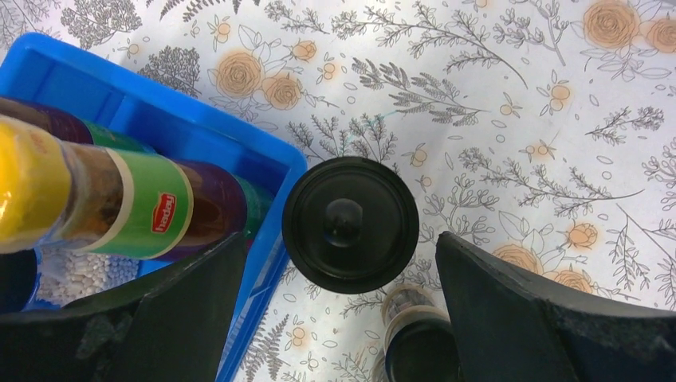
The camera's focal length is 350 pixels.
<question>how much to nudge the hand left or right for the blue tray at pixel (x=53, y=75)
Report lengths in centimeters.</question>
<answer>18.7 cm left.</answer>
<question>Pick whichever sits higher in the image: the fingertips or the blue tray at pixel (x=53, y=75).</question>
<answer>The blue tray at pixel (x=53, y=75).</answer>
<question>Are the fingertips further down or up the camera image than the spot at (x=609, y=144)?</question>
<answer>Down.</answer>
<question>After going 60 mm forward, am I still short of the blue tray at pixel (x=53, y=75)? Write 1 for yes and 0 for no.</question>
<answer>1</answer>
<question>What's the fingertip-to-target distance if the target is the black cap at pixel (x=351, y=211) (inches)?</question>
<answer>1.5 in.</answer>
